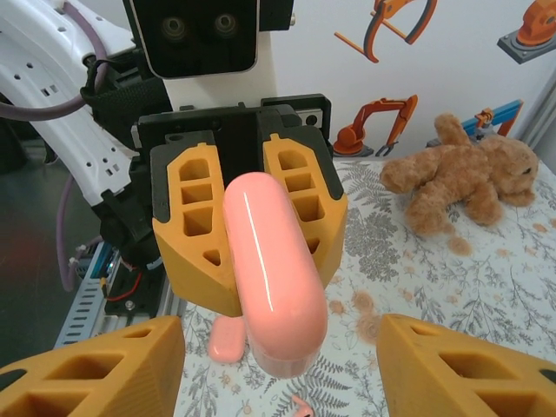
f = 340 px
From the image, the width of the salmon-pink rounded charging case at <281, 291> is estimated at 0.8 inches.
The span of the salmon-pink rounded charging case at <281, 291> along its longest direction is 2.3 inches.
